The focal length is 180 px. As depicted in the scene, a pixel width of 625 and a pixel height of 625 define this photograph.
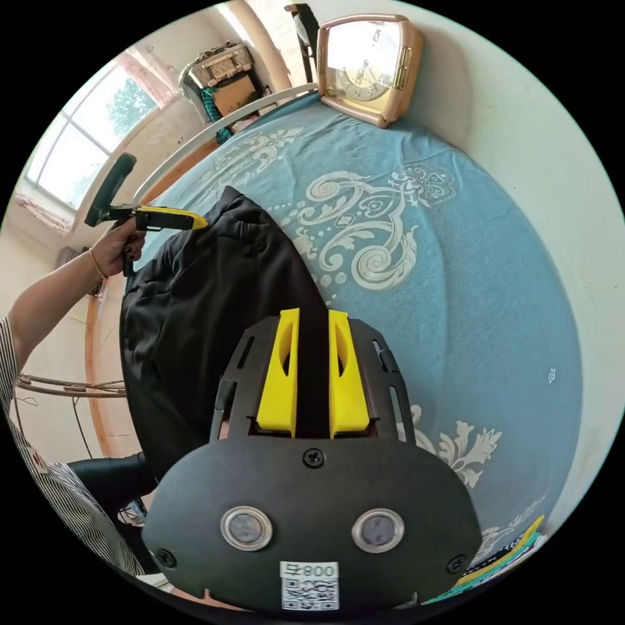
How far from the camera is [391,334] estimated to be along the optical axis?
200 mm

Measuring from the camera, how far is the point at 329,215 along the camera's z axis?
9.99 inches

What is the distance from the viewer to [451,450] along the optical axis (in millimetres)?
150

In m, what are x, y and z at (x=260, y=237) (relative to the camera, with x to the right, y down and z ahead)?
(-0.081, -0.118, 0.251)

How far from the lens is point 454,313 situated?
0.600 ft

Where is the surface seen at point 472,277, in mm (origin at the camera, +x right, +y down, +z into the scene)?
(208, -52, 182)

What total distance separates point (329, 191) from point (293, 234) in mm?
100

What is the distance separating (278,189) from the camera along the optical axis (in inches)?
11.65

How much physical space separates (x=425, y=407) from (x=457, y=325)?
0.342 feet

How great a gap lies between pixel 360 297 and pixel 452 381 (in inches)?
6.02

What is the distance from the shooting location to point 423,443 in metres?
0.16

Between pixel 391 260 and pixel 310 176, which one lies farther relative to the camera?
pixel 310 176

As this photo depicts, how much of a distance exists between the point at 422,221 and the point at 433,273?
8.4cm

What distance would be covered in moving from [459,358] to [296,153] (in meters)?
0.48

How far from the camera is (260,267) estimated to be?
245mm

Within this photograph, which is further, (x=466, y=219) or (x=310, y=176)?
(x=310, y=176)

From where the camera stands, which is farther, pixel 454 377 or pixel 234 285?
pixel 234 285

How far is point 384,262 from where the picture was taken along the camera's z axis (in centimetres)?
21.8

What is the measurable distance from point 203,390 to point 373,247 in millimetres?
307

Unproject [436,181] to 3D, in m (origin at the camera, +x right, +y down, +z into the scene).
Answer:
(0.209, -0.230, 0.217)

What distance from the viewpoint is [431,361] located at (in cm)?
18.1
